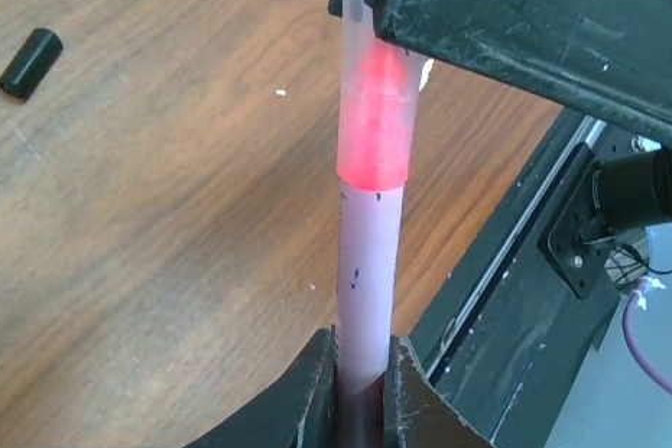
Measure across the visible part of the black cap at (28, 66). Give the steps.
Physical span ≈ 3.2 cm
Edge pixels: (10, 93), (53, 33)
Span in the image = √((53 - 10)² + (93 - 33)²) = 74 px
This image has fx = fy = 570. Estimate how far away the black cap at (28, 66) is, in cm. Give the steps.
Distance from the camera = focal length × physical span / span in the image = 570 × 3.2 / 74 = 24.6 cm
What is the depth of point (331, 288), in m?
0.325
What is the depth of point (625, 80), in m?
0.093
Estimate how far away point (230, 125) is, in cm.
29.7
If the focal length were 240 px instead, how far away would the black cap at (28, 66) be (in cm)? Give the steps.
Distance from the camera = focal length × physical span / span in the image = 240 × 3.2 / 74 = 10.4 cm
